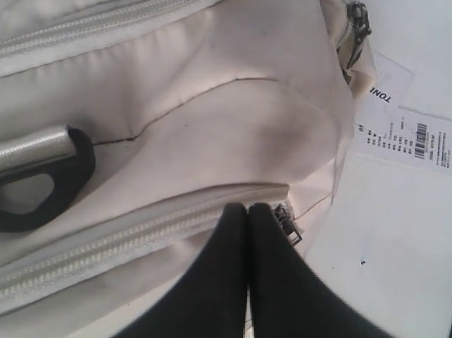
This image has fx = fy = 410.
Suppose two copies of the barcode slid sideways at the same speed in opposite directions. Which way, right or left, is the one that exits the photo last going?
left
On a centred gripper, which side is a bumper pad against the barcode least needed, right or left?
left
